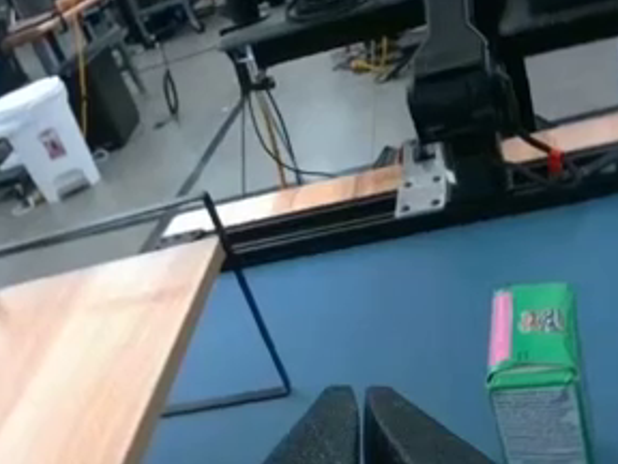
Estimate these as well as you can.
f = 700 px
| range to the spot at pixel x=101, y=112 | 172 inches |
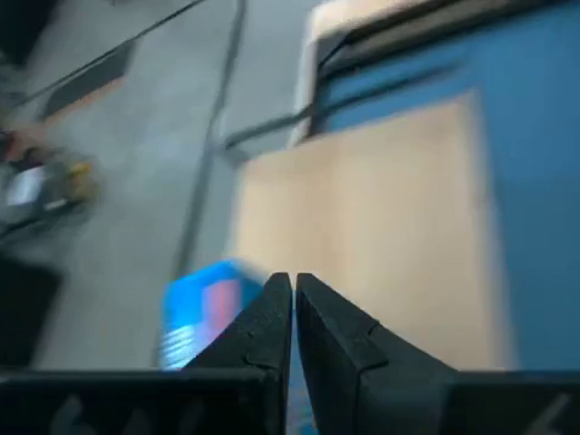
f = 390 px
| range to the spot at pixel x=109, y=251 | 83 inches |
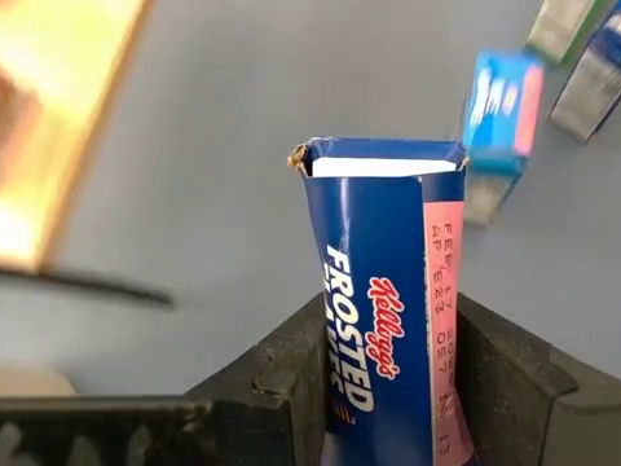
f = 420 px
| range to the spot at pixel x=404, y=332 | 3 inches |
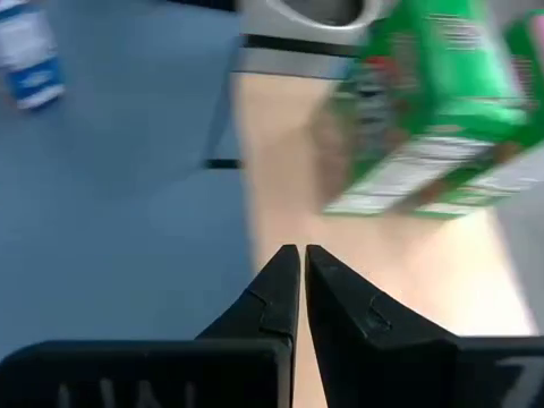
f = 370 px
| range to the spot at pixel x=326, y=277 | 3 inches |
